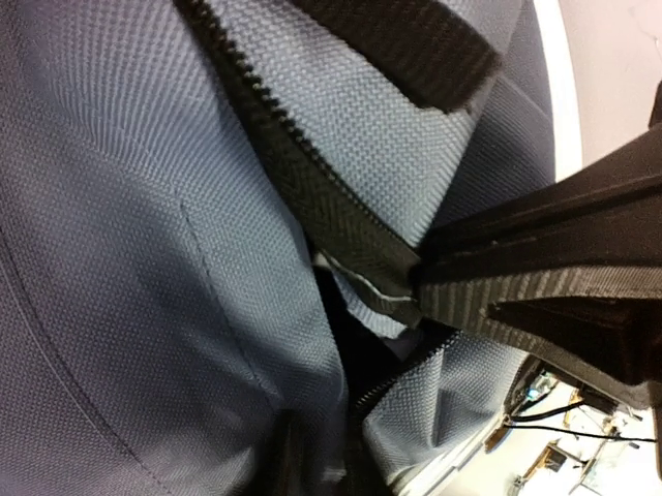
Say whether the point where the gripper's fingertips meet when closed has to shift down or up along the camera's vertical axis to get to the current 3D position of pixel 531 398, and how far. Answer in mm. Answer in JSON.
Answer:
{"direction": "down", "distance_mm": 158}

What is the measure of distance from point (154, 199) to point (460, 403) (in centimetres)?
9.7

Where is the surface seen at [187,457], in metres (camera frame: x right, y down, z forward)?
(-0.038, 0.061, 0.082)

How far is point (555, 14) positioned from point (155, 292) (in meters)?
0.453

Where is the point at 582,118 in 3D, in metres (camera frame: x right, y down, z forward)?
(0.339, -0.160, 0.352)

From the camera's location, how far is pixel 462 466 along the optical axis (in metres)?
0.341

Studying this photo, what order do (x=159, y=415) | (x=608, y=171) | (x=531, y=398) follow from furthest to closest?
(x=531, y=398) > (x=159, y=415) > (x=608, y=171)

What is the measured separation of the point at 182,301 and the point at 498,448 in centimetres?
53.5

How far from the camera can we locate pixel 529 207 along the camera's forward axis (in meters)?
0.064

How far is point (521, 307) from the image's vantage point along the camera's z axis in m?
0.069

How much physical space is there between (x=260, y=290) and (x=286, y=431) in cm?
3.5

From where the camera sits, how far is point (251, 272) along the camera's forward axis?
0.256 ft

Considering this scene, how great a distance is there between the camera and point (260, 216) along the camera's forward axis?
0.239ft

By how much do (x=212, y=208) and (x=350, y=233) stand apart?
1.11 inches

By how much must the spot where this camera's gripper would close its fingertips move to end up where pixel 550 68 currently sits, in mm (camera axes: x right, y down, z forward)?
(239, -233, 191)

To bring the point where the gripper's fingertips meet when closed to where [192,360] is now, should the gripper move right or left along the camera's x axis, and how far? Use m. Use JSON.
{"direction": "left", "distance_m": 0.032}

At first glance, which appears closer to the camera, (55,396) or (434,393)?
(55,396)

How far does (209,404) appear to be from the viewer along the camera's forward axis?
8.4cm

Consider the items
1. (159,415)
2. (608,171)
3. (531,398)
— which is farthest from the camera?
(531,398)

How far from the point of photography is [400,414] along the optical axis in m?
0.089

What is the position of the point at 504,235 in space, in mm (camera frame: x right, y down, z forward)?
(37, -1, 65)

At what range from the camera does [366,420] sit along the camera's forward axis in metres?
0.091

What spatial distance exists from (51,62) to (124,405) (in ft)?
0.253

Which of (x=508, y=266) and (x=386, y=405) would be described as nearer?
(x=508, y=266)

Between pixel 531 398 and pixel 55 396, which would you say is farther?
pixel 531 398

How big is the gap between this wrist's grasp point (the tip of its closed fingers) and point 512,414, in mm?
422

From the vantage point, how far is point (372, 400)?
3.53 inches
